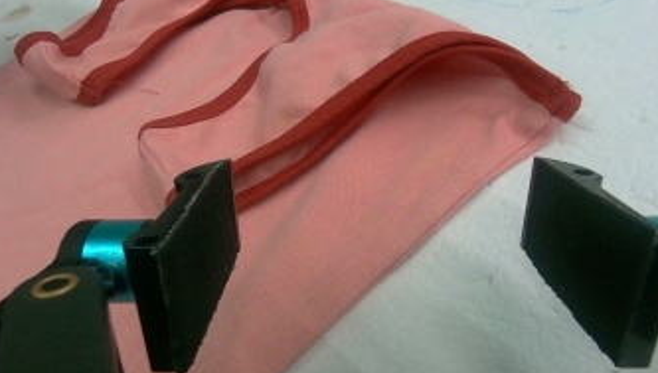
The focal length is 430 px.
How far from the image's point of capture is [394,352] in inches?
4.48

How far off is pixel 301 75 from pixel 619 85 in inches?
4.73

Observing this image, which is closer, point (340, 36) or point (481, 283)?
point (481, 283)

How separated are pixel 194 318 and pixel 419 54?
11.9 centimetres

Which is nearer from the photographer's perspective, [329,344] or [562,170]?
[562,170]

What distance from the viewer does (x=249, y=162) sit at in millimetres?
159

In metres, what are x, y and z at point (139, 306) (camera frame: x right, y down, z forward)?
(-0.029, 0.018, 0.065)

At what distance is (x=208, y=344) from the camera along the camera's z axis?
12.6 centimetres

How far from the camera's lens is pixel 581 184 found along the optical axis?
0.256 feet

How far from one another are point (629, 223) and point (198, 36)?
0.773 ft

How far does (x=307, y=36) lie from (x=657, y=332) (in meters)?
0.162

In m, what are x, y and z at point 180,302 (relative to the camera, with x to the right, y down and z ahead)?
(-0.024, 0.019, 0.069)

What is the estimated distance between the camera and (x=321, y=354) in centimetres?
11.8

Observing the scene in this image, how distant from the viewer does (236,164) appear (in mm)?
159

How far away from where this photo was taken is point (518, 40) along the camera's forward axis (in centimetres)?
18.7

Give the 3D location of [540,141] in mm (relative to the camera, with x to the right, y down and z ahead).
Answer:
(74, -16, 147)

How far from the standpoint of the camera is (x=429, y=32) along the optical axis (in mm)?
162

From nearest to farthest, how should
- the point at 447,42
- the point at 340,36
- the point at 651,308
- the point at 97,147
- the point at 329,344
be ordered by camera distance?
1. the point at 651,308
2. the point at 329,344
3. the point at 447,42
4. the point at 340,36
5. the point at 97,147

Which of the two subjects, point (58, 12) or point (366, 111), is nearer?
point (366, 111)

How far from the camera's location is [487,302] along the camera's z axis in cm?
11.6

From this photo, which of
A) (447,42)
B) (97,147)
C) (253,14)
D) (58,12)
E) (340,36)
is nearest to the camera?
(447,42)

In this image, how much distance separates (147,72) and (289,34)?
0.084 meters

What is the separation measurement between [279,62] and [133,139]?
78mm
